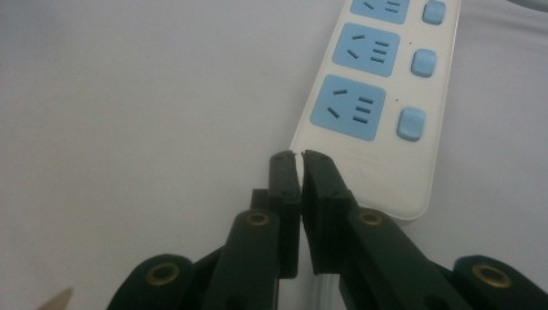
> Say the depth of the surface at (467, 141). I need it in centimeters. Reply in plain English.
Measured from the camera, the surface at (467, 141) is 17.3 cm away.
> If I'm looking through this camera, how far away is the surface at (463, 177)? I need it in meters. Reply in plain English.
The surface at (463, 177) appears at a camera distance of 0.164 m.
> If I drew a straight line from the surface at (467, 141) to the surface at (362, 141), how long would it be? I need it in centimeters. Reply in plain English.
The surface at (362, 141) lies at a distance from the surface at (467, 141) of about 8.1 cm.
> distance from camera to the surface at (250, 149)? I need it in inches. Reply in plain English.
The surface at (250, 149) sits 6.9 in from the camera.
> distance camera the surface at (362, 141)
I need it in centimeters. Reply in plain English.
The surface at (362, 141) is at a depth of 14.2 cm.
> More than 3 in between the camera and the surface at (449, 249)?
yes
